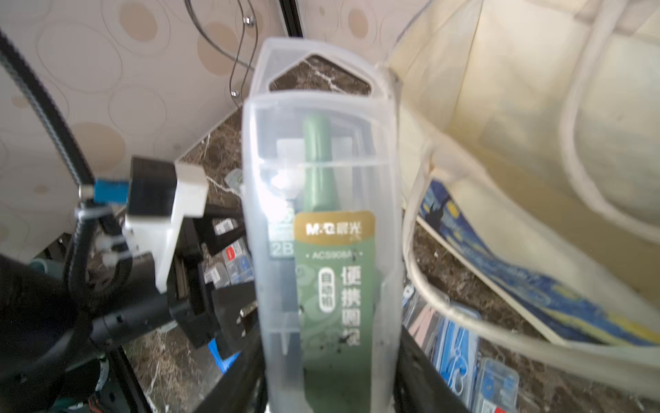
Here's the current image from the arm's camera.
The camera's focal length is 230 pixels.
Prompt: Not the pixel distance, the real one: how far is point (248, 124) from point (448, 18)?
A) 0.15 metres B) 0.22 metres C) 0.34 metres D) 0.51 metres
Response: B

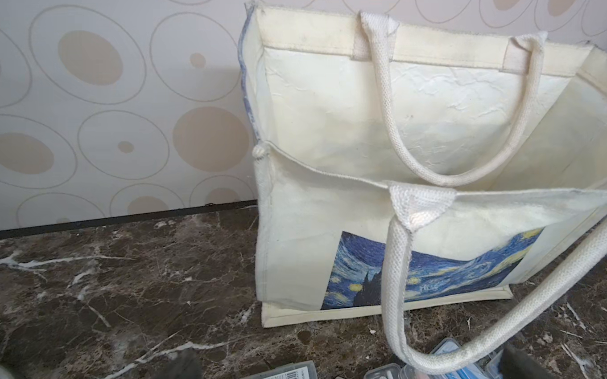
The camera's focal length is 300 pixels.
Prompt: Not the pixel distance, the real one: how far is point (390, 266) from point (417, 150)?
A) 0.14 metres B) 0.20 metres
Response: B

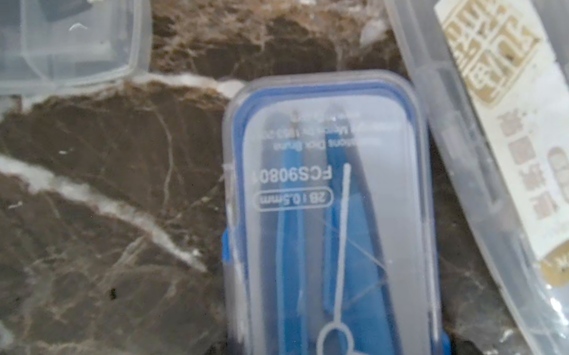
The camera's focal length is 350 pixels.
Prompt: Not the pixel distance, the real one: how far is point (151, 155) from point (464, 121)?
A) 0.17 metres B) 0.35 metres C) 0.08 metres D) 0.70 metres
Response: C

